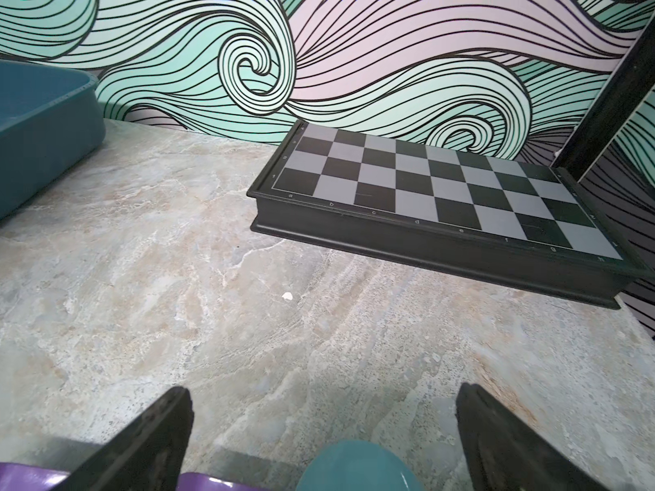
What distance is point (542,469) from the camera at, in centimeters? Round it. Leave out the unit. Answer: 6
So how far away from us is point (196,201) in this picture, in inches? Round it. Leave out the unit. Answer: 11
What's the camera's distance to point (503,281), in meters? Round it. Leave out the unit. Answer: 0.26
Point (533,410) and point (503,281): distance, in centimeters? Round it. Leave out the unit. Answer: 11
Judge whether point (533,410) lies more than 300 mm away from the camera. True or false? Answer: False
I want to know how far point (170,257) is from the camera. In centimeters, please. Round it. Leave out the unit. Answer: 23
